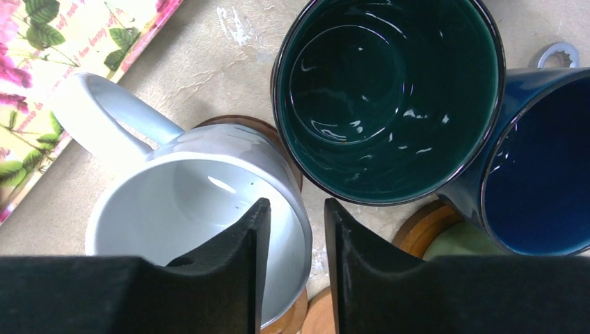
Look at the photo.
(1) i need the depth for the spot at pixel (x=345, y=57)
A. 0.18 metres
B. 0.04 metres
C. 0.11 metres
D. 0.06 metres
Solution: A.
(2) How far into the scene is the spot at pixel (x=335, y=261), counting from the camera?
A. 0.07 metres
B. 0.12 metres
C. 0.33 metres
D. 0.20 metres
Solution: B.
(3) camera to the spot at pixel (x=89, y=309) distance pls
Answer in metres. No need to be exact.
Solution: 0.03 metres.
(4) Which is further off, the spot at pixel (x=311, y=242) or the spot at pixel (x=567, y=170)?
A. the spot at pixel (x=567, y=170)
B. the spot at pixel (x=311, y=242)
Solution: A.
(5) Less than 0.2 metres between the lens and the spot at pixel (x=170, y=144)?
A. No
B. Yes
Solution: B.
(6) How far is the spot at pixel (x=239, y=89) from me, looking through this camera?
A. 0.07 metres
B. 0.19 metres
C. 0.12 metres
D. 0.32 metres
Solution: B.
